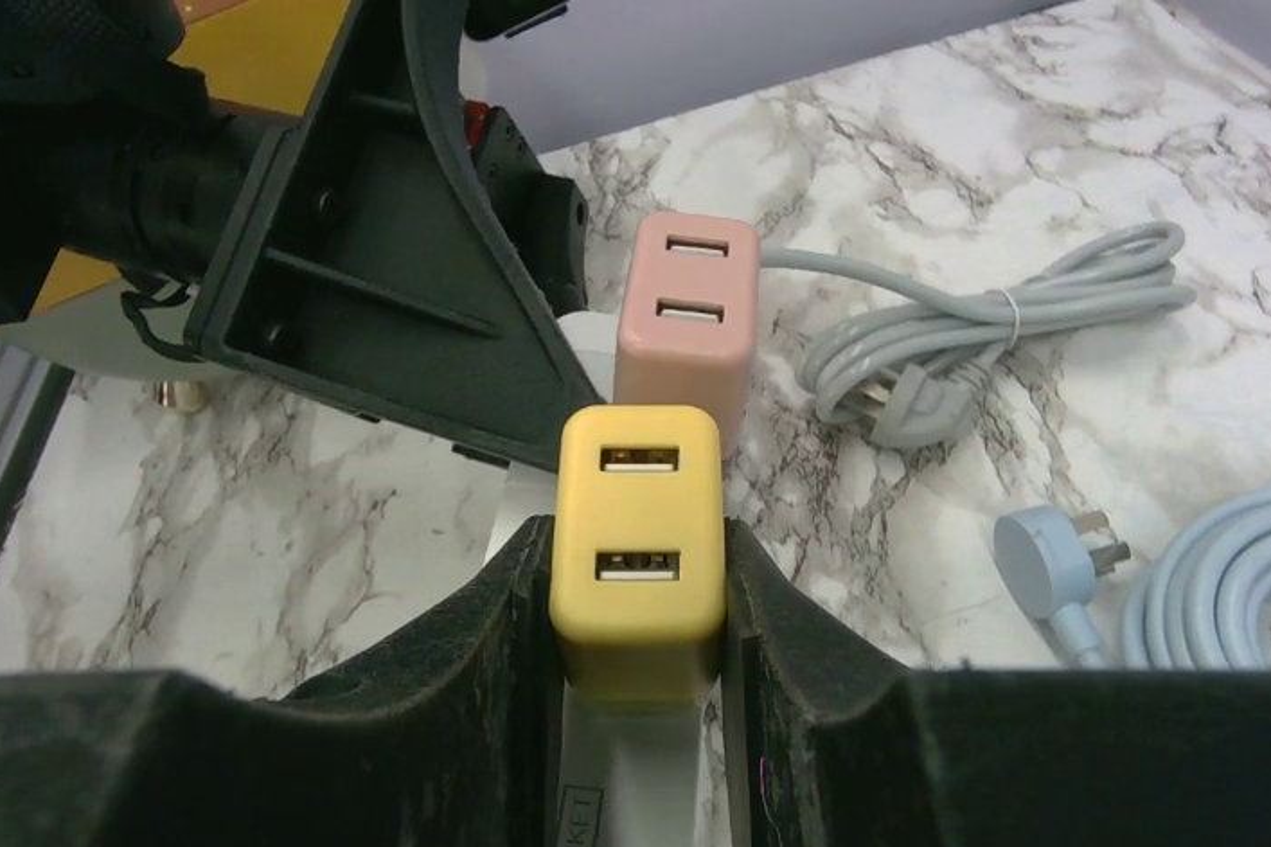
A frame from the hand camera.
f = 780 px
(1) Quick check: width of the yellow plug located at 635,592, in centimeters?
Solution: 2.5
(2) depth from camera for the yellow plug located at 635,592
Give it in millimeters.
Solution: 111
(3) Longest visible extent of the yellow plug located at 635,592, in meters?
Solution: 0.049
